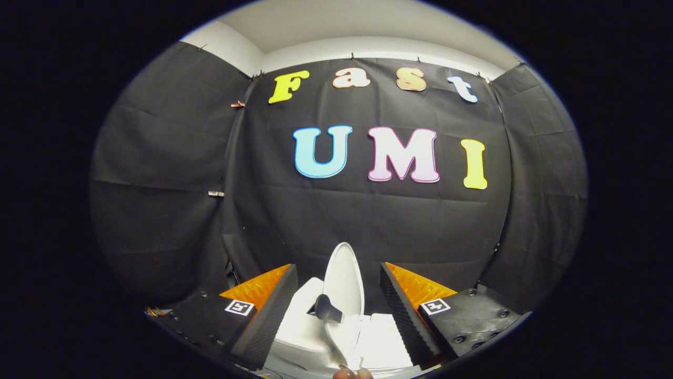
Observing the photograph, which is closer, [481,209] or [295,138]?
[481,209]

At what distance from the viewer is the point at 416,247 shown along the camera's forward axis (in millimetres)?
734

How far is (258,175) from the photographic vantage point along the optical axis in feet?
3.062

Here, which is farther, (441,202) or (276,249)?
(276,249)

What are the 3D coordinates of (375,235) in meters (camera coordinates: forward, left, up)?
(0.777, -0.157, -0.208)

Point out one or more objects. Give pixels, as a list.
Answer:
- white toilet (296,331)

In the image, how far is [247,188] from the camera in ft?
3.120

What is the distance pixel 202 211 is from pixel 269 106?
92.5cm

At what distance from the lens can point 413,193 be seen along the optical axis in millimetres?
750

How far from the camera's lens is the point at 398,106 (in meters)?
0.799

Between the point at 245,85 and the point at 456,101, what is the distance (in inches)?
65.43

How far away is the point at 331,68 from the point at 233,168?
107.4 centimetres

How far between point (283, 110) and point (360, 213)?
0.872 m

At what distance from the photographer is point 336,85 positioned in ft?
2.903

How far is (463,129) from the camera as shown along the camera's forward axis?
714mm

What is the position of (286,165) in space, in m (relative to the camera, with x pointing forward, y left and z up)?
(0.894, 0.298, 0.198)

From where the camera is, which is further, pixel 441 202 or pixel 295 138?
pixel 295 138

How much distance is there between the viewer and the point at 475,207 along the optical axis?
2.236 ft
